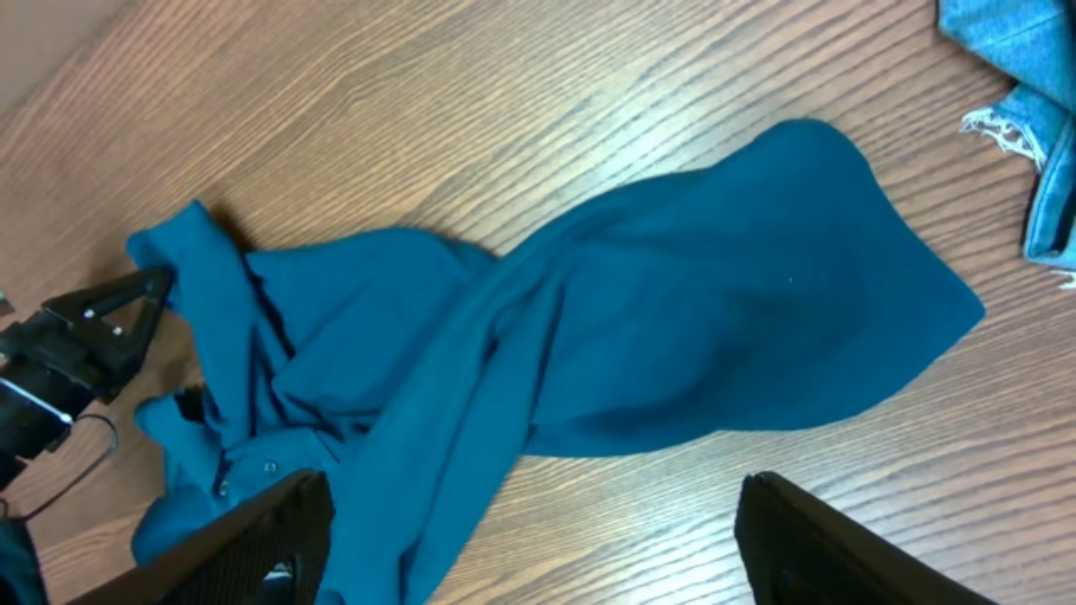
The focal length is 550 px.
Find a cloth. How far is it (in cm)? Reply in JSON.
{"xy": [730, 301], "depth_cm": 32.2}
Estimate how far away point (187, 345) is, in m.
0.474
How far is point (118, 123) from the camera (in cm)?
45.9
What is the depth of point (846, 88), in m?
0.306
